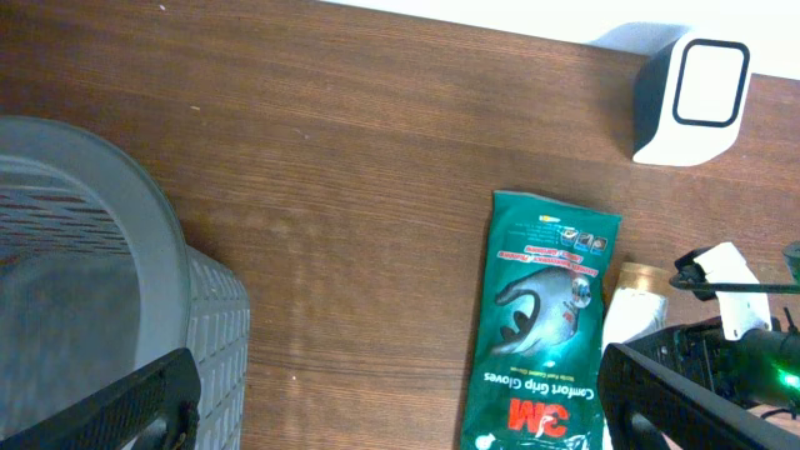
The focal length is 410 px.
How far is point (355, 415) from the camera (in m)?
0.412
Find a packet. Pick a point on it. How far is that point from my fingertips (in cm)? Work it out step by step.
Where the fingertips would meet: pixel (397, 369), depth ≈ 9.5 cm
Packet: pixel (534, 410), depth ≈ 40.4 cm
Forward = object depth - fingertip depth = 40.4 - 9.5 = 30.9 cm
Right of the fingertips ≈ 13.4 cm
Down from the fingertips ≈ 15.1 cm
Distance = √(forward² + right² + down²) = √(30.9² + 13.4² + 15.1²) = 36.9 cm
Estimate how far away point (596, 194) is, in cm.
47.1
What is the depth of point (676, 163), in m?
0.478
